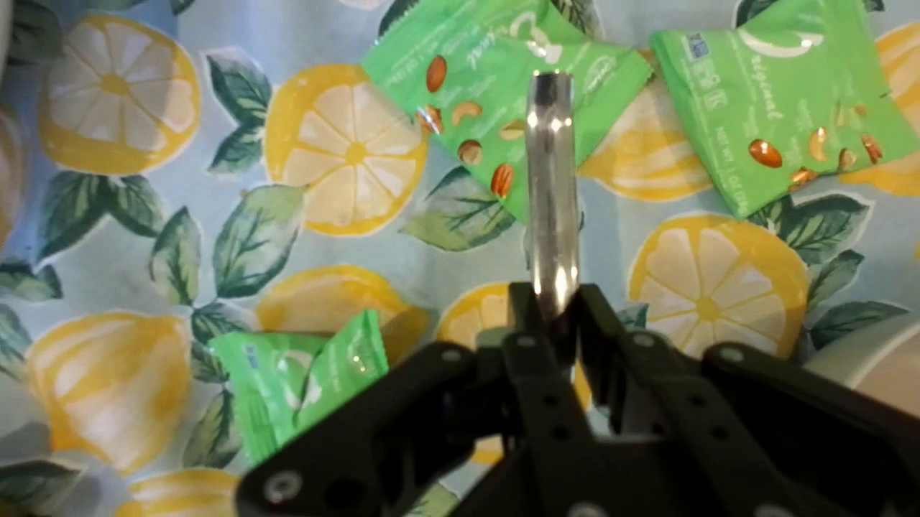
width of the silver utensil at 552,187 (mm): 15
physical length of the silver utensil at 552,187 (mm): 75
